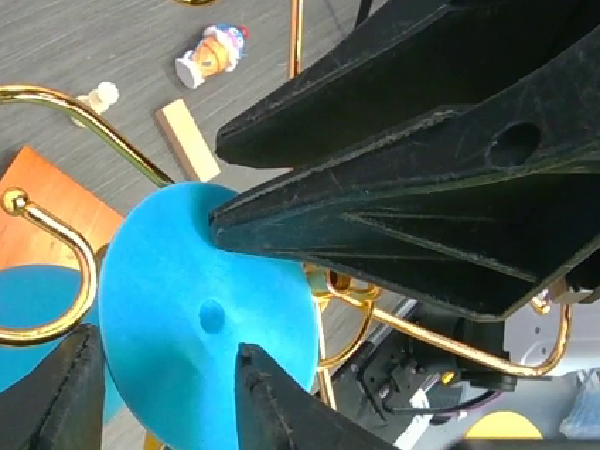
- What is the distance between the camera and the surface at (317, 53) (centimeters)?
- Roughly 68.4 cm from the viewpoint.
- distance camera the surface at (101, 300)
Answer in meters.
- Close to 0.136 m.
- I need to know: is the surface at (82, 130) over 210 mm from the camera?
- yes
